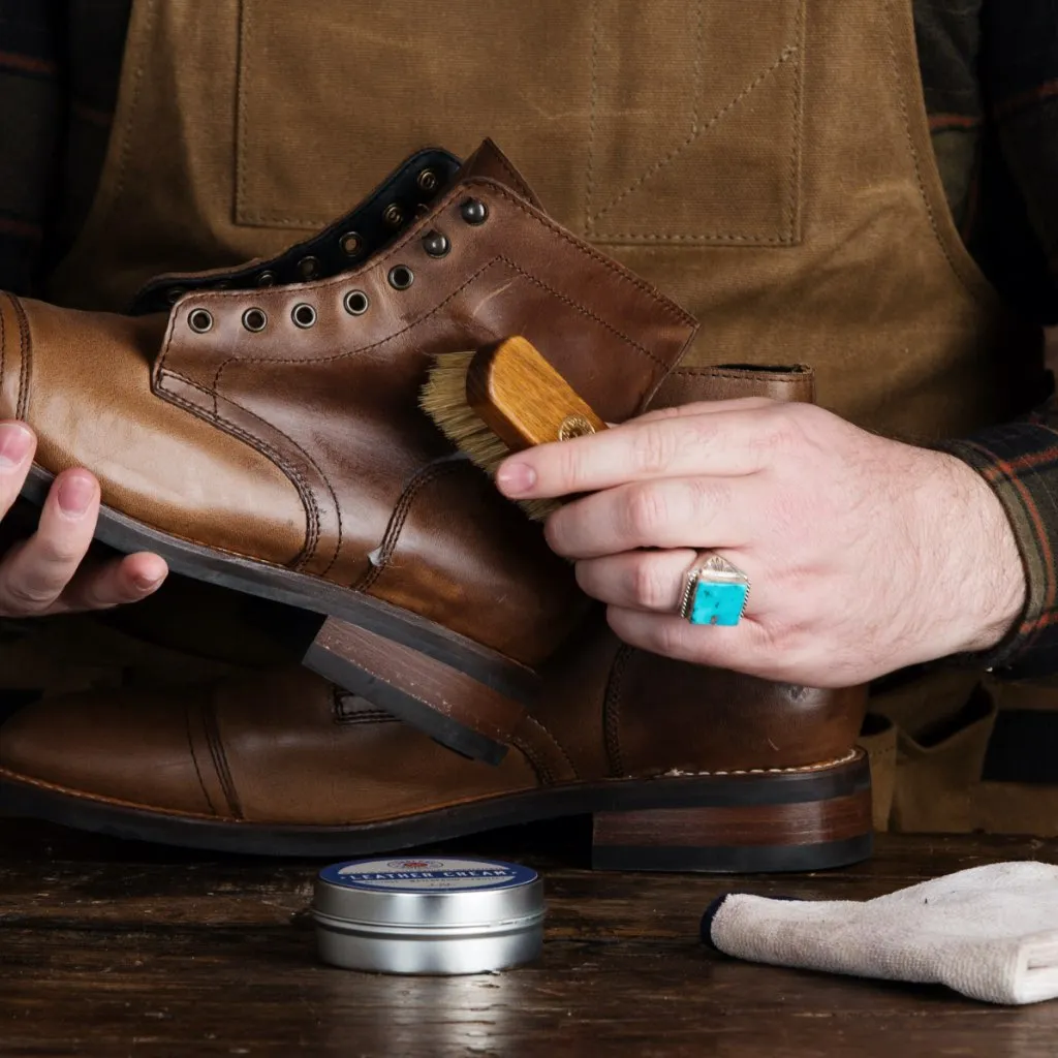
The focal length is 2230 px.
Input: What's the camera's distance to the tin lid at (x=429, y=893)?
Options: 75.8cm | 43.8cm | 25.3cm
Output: 75.8cm
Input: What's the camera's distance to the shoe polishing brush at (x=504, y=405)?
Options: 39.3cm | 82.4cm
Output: 82.4cm
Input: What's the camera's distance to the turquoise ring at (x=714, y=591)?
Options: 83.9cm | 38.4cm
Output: 83.9cm
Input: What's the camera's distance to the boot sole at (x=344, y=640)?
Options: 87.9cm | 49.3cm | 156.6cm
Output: 87.9cm
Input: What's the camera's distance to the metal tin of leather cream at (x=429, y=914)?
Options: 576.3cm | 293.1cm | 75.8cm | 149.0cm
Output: 75.8cm
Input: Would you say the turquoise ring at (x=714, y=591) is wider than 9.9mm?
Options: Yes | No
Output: Yes
